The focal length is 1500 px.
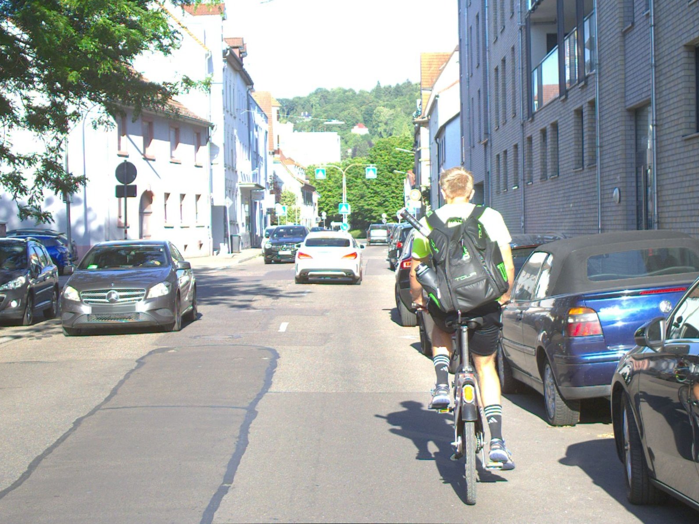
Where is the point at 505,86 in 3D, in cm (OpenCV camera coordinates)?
(526, -588, 5051)

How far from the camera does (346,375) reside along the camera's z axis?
618 inches

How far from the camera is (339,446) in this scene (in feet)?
35.0

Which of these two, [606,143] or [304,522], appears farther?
[606,143]

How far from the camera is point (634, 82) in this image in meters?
25.7

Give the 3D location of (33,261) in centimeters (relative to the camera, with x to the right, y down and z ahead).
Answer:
(-554, -1, 2616)

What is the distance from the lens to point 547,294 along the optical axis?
1227cm

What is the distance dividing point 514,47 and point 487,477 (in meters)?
40.5

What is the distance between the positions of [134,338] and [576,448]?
38.6 feet

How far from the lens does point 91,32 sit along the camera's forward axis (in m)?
22.7

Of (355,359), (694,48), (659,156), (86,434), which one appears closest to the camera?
(86,434)

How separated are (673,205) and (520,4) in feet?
79.6

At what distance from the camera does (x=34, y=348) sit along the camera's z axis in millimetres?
20554

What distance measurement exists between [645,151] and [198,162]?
48.2 metres

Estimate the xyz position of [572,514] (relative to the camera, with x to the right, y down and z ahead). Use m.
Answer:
(1.20, 1.35, 8.08)

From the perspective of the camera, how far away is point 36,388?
50.0ft

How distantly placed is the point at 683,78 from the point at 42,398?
37.0 ft

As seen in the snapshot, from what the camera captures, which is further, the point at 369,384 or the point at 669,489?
the point at 369,384

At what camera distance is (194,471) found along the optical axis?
947cm

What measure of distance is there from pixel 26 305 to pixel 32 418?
42.6 ft

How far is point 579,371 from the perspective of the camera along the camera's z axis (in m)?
10.9

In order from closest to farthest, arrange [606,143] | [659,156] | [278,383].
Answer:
1. [278,383]
2. [659,156]
3. [606,143]
